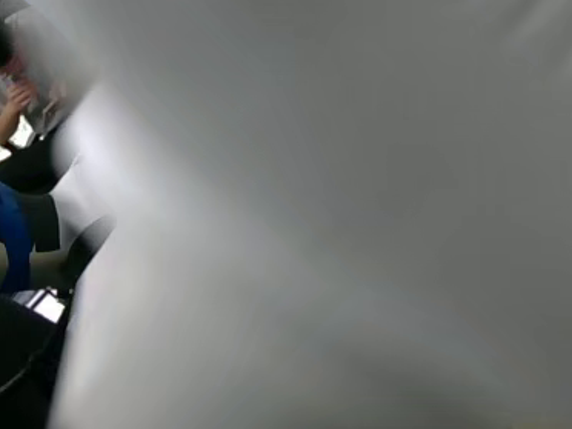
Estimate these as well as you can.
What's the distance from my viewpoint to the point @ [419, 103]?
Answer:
Roughly 3.0 inches
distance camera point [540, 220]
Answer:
Roughly 3.6 inches
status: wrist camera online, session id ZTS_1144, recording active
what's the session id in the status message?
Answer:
ZTS_1144
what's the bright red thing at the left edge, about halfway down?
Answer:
the bright thing at the left edge about halfway down is blue, not red, and it's unclear what it is.
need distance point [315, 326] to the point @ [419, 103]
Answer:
Roughly 1.5 inches
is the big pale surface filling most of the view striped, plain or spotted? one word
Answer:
plain
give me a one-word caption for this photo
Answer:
obstructed
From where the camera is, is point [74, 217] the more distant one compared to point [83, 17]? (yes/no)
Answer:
Yes
